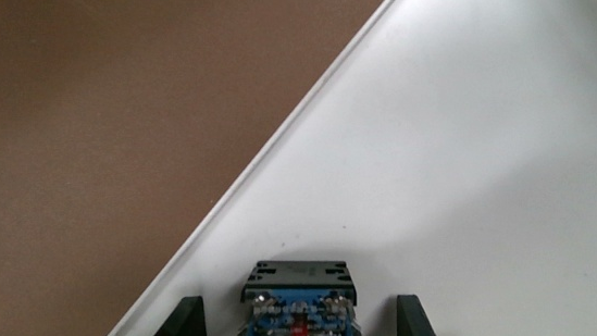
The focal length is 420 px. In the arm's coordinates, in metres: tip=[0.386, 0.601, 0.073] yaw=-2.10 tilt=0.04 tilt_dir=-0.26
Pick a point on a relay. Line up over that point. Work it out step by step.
Relay: pixel (300, 331)
Where the gripper would land: (300, 310)
Gap right in the picture ≈ 0.003 m
Gap up in the picture ≈ 0.009 m (measured in the arm's xy plane; from this camera angle, the point appears below the landing spot)
Picture right, in the arm's axes = (cos(yaw), sin(yaw)) = (cos(-2.10), sin(-2.10)) = (-0.505, -0.863)
Picture up, in the arm's axes = (-sin(yaw), cos(yaw)) = (0.863, -0.505)
Move = gap right × picture right + gap up × picture up = 0.003 × (-0.505, -0.863) + 0.009 × (0.863, -0.505) = (0.006, -0.007) m
Goal = tip + move = (0.386, 0.601) + (0.006, -0.007) = (0.392, 0.594) m
Distance to move = √(0.006² + (-0.007)²) = 0.009 m
Already lined up (within 0.02 m)? 0.009 < 0.02, so yes
